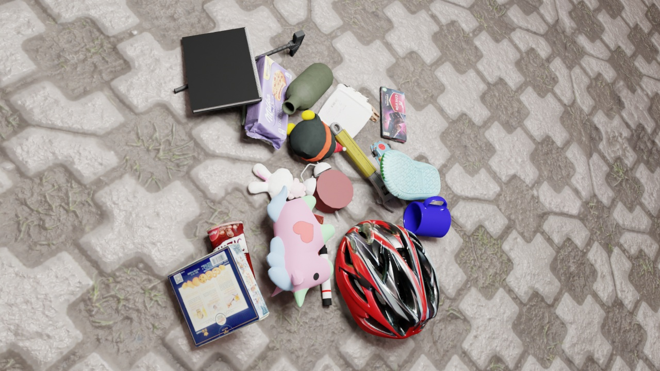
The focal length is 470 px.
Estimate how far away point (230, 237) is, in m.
0.89
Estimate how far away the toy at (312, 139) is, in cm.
108.3
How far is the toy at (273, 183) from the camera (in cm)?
103.3
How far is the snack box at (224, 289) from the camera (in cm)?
86.4
